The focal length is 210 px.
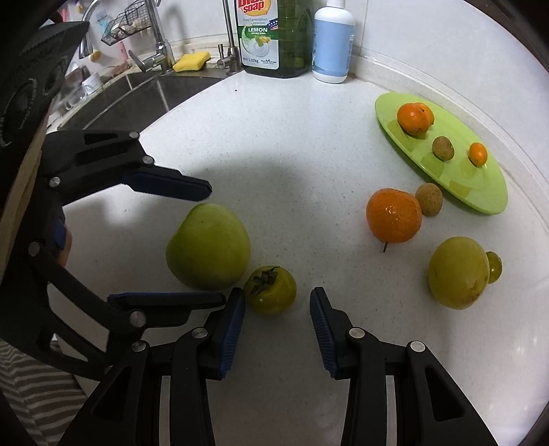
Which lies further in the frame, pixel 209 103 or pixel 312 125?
pixel 209 103

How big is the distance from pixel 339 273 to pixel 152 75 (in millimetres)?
698

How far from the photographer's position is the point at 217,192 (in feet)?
0.549

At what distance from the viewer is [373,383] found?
0.166 ft

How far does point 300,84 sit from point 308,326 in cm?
31.7

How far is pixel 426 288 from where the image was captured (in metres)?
0.127

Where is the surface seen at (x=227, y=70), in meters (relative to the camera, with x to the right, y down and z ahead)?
(-0.104, -0.344, 0.332)

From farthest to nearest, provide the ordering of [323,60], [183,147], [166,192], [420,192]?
[323,60] > [183,147] > [420,192] > [166,192]

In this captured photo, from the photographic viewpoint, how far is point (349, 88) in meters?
0.259

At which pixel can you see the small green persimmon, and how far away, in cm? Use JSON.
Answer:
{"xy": [271, 290], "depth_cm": 10.9}

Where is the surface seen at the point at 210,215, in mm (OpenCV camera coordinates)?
(-35, -11, 104)

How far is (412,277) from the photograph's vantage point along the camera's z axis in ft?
0.430

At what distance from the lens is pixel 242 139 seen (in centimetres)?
19.8

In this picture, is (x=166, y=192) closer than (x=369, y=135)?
Yes

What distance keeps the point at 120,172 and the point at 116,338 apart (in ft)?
0.286

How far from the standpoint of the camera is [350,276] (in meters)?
0.134

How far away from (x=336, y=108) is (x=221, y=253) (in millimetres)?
234

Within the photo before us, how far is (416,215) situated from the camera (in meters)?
0.115
